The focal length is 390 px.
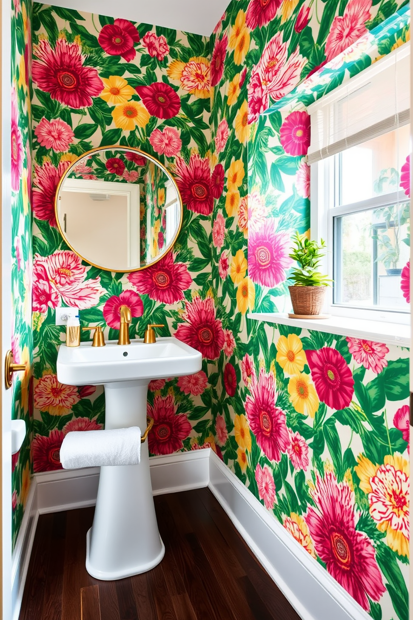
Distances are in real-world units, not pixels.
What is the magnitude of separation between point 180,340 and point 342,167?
1.18 metres

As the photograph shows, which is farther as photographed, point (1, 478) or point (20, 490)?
point (20, 490)

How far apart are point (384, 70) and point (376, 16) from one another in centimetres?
29

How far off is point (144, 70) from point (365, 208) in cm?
145

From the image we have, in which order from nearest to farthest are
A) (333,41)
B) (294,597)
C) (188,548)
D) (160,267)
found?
(333,41) → (294,597) → (188,548) → (160,267)

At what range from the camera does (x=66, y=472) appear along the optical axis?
1982mm

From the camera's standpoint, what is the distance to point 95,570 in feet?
5.07

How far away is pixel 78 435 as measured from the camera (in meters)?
1.49

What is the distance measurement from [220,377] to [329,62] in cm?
150

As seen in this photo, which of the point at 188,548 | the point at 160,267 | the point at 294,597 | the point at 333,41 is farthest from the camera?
the point at 160,267

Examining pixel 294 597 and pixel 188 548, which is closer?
pixel 294 597

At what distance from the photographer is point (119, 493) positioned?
5.20 feet

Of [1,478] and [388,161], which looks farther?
[388,161]

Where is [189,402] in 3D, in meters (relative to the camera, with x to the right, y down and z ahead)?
(-0.09, 0.53, 2.20)

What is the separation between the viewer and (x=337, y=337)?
115 cm

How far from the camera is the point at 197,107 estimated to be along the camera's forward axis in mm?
2163

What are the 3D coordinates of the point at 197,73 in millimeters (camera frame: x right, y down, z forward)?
(-48, -1326, 2161)

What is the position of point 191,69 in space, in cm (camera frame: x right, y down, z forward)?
(-8, -134, 215)

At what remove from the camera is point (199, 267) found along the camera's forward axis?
2206 millimetres

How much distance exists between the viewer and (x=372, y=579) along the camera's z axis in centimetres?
104

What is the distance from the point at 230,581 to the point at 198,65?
2.51m

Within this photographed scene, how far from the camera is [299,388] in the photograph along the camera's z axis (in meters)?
1.36

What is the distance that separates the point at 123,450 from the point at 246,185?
1.20 m
